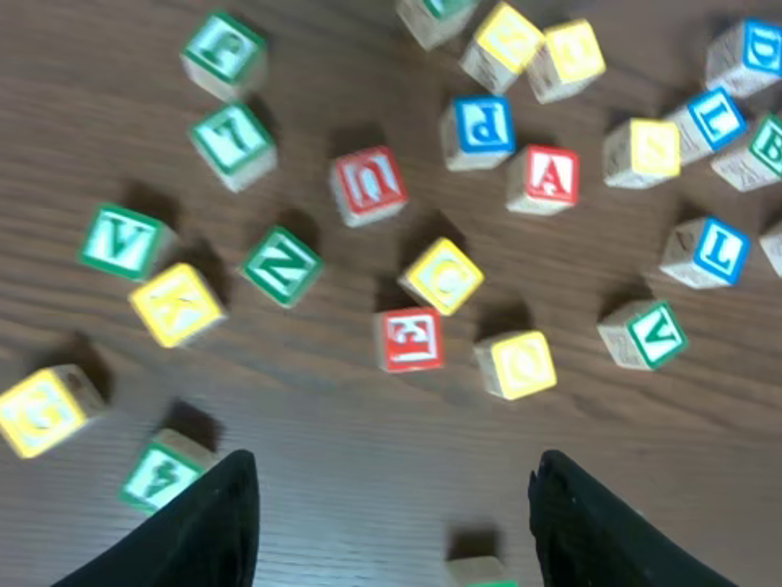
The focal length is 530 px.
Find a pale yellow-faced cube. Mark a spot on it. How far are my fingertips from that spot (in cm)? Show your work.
Where the fingertips would meet: at (386, 481), depth ≈ 9.5 cm
Pale yellow-faced cube: at (509, 39), depth ≈ 28.7 cm
Forward = object depth - fingertip depth = 28.7 - 9.5 = 19.2 cm
Right of the fingertips ≈ 6.5 cm
Down from the fingertips ≈ -17.2 cm
Total distance = sqrt(forward^2 + right^2 + down^2) = sqrt(19.2^2 + 6.5^2 + (-17.2)^2) = 26.6 cm
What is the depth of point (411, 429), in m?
0.294
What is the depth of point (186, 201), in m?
0.281
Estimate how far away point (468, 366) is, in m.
0.302
